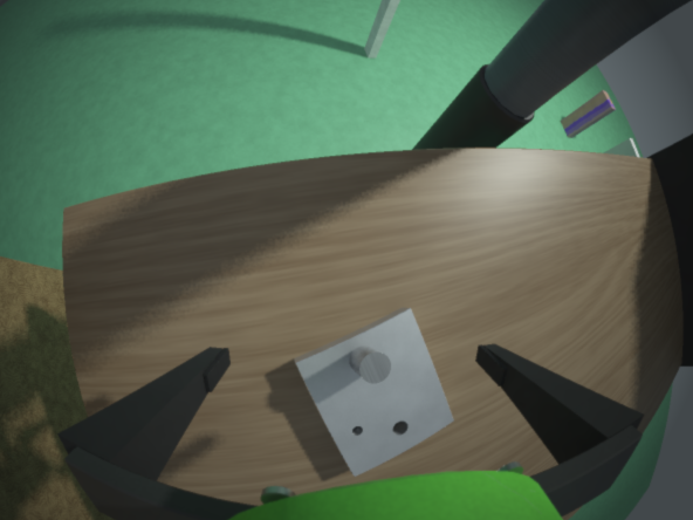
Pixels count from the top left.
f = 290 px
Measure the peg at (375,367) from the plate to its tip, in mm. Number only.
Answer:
27
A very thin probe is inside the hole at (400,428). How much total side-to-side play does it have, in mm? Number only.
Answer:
12
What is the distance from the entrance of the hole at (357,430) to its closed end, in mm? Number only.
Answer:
11
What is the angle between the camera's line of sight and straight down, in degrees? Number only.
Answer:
15
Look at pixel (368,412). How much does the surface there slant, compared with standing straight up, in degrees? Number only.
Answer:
90
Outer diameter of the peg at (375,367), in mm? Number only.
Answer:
20
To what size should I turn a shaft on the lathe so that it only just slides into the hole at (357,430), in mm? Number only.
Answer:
8
